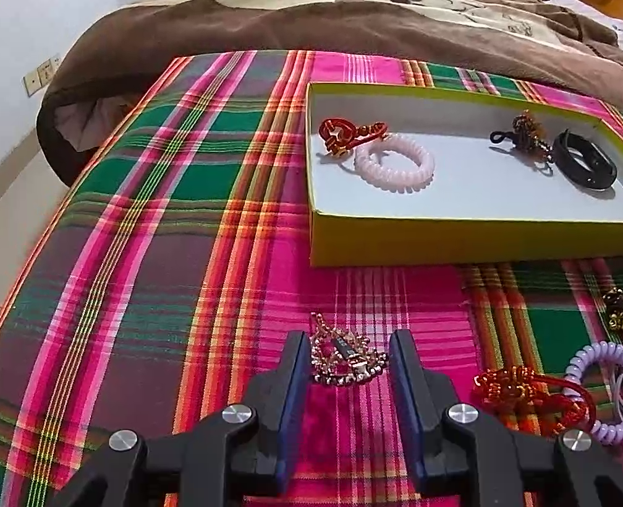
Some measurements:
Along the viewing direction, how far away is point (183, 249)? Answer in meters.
It's roughly 0.19 meters from the lens.
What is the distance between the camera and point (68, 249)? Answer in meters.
Roughly 0.19 meters.
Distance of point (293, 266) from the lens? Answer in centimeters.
About 19 centimeters.
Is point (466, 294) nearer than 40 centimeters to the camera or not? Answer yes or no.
Yes
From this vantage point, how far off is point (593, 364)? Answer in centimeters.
Somewhere near 14 centimeters.
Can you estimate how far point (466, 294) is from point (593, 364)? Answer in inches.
Straight line: 3 inches.
